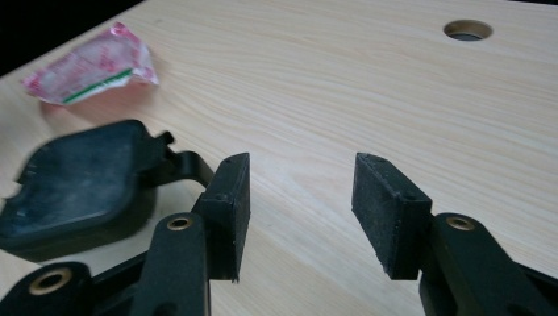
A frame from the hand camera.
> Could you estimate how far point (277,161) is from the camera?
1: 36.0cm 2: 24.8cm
2
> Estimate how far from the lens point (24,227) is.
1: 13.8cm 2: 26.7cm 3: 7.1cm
1
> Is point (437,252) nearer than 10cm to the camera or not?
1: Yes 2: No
1
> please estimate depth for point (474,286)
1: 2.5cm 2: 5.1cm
2
